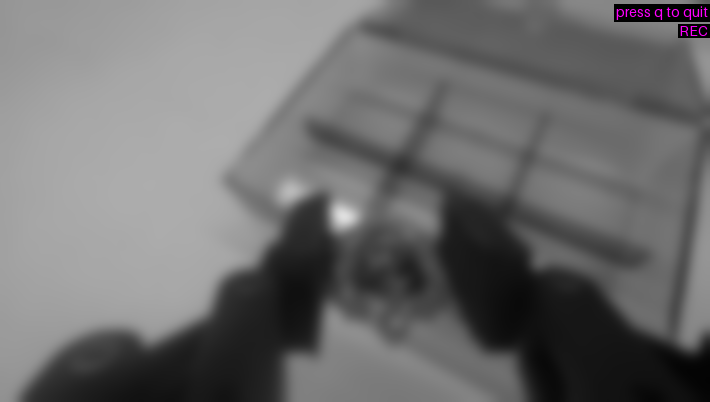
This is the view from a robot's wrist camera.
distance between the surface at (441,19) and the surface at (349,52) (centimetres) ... 9.7
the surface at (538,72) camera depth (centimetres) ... 18.4
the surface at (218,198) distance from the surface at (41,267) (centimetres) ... 10.4
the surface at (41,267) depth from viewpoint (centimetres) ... 20.3
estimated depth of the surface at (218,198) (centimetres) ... 21.6
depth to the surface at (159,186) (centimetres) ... 22.4
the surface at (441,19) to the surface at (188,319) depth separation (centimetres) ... 9.0
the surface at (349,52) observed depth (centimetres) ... 22.1
